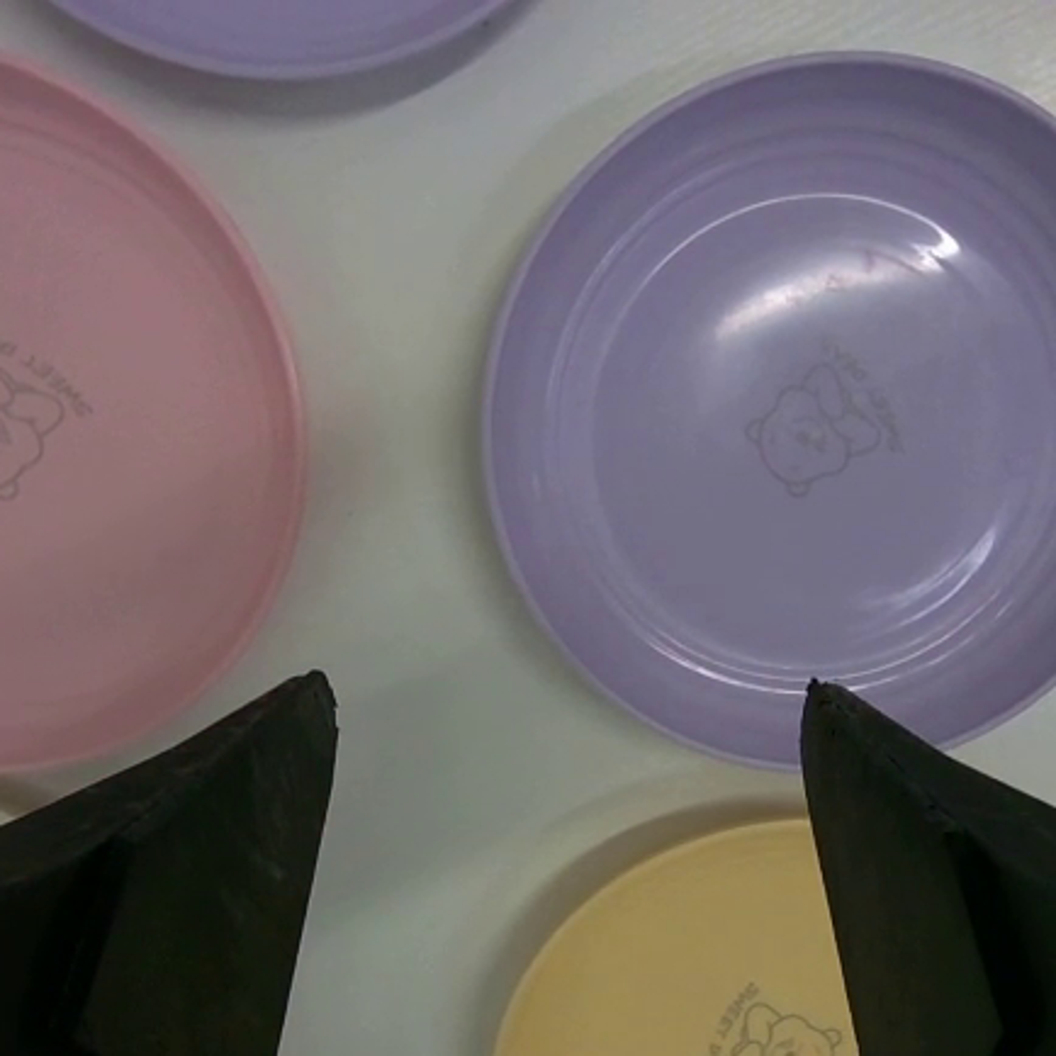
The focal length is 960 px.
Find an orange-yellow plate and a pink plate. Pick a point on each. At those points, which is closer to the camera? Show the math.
Orange-yellow plate: at (684, 1025), depth: about 32.6 cm
Pink plate: at (23, 414), depth: about 27.8 cm
Compare the depths: 27.8 < 32.6
Closer: pink plate
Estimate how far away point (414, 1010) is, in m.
0.325
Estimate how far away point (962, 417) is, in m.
0.288
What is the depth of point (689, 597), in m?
0.296
